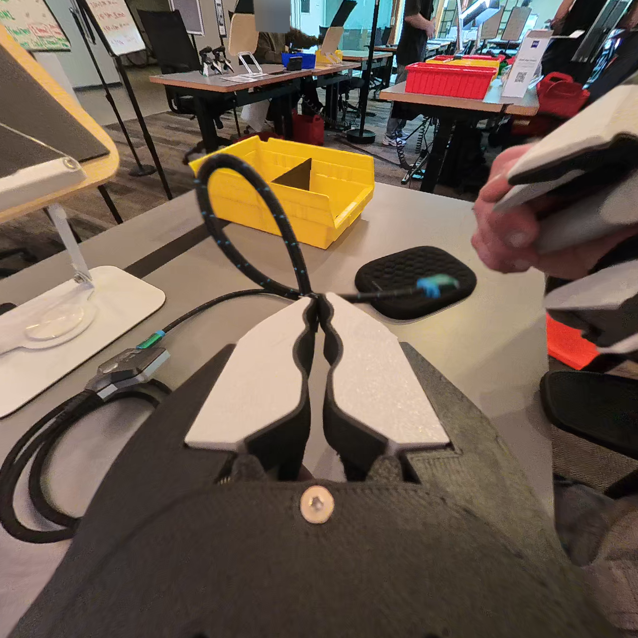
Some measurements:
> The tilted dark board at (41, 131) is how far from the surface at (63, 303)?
Around 8.3 inches.
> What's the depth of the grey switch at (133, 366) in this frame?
Around 10.1 inches.
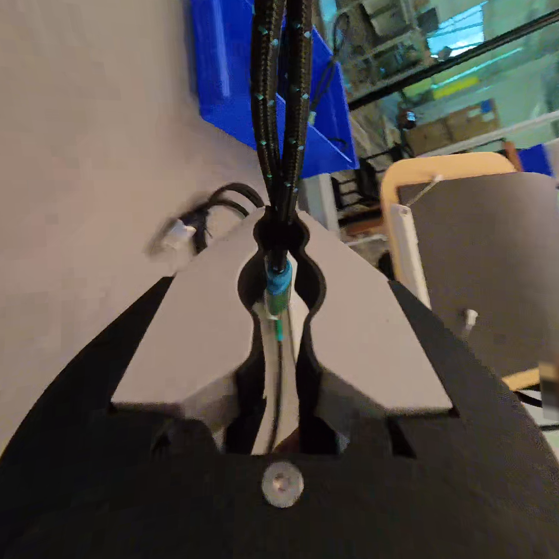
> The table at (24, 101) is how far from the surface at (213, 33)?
Around 9.1 inches.
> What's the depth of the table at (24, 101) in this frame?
Around 9.3 inches.
